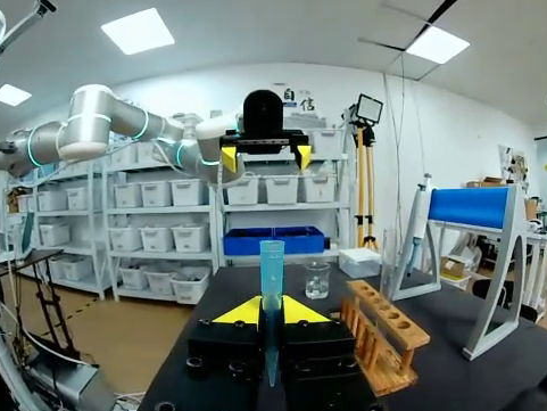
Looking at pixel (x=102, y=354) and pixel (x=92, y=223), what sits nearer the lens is pixel (x=102, y=354).
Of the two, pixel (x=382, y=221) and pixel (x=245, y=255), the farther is pixel (x=382, y=221).
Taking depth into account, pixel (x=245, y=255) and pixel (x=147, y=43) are 231 cm apart.
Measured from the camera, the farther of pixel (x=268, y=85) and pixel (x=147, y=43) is pixel (x=268, y=85).
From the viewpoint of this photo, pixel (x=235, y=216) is 255 cm away.
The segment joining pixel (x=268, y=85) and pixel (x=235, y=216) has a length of 154 cm.
